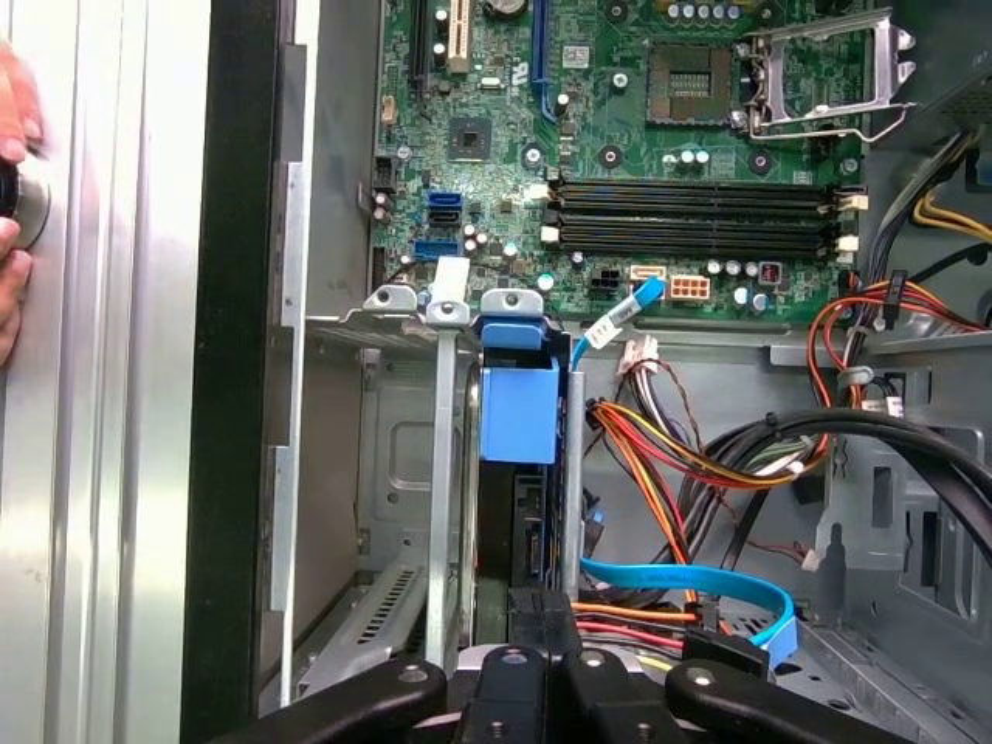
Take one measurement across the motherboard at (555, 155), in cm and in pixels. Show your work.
Actual size ~ 24.5 cm
Endpoints: (377, 151), (860, 163)
Size in the image = sqrt((860 - 377)**2 + (163 - 151)**2) = 483 px
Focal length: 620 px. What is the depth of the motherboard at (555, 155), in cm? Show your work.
Depth = focal length * actual size / size in the image = 620 * 24.5 / 483 = 31.4 cm
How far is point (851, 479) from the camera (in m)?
0.263
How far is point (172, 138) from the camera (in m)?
0.341
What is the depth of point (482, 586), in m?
0.177
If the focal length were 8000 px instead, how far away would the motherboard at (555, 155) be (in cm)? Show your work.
Depth = focal length * actual size / size in the image = 8000 * 24.5 / 483 = 405.8 cm
